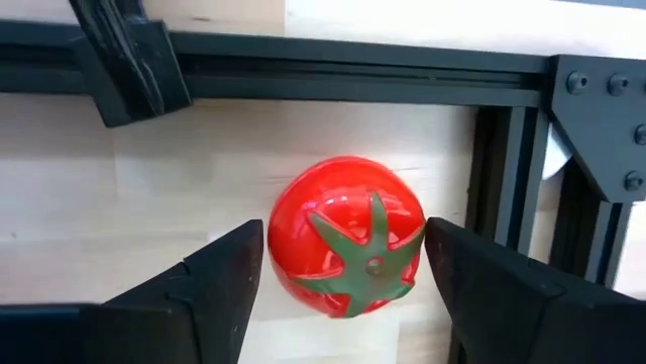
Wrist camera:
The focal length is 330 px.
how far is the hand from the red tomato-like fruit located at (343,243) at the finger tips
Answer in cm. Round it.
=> 1 cm.
